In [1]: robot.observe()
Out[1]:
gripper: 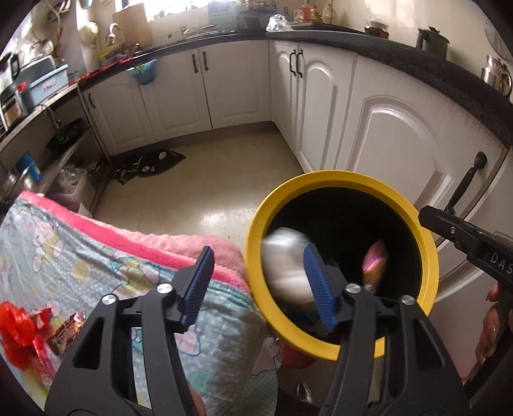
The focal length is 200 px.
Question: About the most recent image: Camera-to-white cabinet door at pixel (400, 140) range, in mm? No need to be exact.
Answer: 297

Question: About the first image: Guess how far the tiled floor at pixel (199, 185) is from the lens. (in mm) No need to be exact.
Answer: 1070

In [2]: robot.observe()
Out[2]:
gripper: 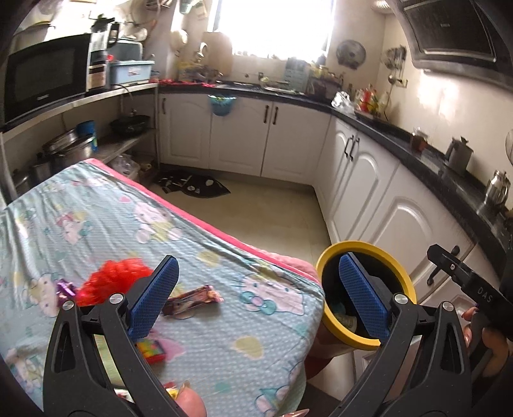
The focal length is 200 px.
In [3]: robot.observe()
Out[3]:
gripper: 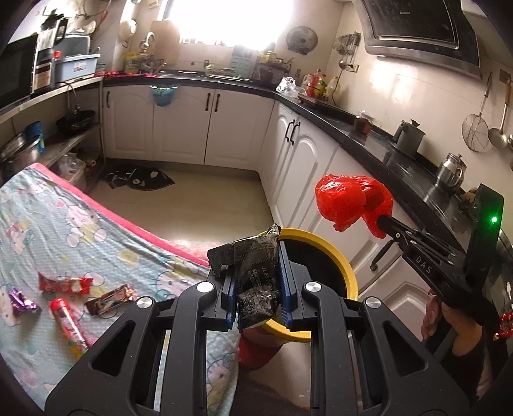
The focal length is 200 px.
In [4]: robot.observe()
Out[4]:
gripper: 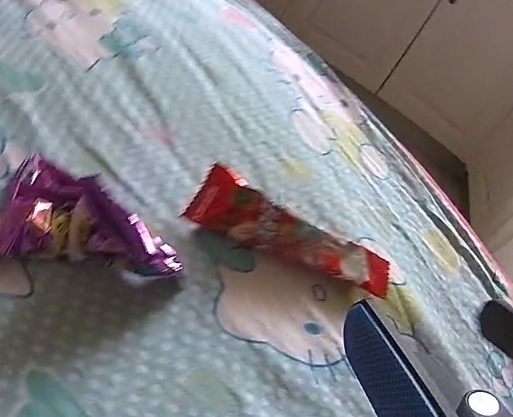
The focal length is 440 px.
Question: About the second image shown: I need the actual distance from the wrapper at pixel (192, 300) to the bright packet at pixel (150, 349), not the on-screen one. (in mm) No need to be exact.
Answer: 91

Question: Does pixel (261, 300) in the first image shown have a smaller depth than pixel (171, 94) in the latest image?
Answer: yes

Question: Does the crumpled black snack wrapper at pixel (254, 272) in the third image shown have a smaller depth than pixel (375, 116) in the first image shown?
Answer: yes

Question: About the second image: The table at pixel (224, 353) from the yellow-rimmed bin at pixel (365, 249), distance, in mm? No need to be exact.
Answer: 405

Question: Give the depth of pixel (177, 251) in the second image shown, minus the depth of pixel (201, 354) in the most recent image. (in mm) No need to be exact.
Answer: 123

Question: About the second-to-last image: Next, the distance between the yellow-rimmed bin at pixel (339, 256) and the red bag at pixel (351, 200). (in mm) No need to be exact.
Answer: 326

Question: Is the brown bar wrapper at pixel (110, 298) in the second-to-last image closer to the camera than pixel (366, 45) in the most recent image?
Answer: yes

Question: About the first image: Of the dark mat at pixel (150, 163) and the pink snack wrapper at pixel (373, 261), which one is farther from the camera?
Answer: dark mat

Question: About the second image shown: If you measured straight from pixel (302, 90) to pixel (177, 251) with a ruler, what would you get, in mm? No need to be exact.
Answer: 1760

